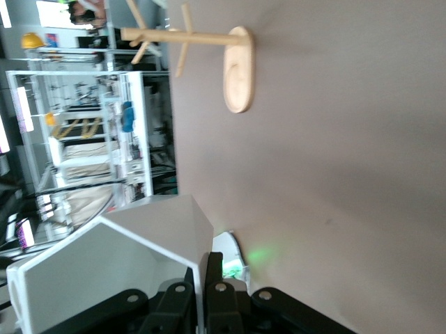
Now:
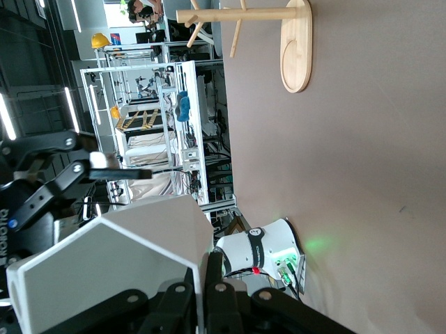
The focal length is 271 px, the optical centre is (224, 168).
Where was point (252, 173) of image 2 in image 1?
[198, 187]
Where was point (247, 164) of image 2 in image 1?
[193, 178]
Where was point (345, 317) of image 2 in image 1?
hidden
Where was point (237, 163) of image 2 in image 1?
[183, 176]
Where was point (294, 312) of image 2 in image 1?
on the gripper
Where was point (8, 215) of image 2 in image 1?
out of view
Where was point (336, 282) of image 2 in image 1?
hidden
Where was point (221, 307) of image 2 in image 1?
on the gripper
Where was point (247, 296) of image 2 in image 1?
on the gripper
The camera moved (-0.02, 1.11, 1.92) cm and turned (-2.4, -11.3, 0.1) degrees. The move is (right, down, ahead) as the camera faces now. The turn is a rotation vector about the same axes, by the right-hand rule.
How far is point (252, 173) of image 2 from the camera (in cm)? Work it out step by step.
In image 1: (198, 187)
Lens distortion: small
Corrected for the turn = (198, 187) rotated by (2.4, 11.3, -0.1) degrees = (252, 176)
Parallax in y = 176 - 173 = 3 px, too small to triangulate
Depth ~ 108.0 cm
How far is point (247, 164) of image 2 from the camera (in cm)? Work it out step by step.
In image 1: (193, 178)
Lens distortion: small
Corrected for the turn = (193, 178) rotated by (2.4, 11.3, -0.1) degrees = (247, 167)
Parallax in y = 167 - 164 = 3 px, too small to triangulate
Depth ~ 112.3 cm
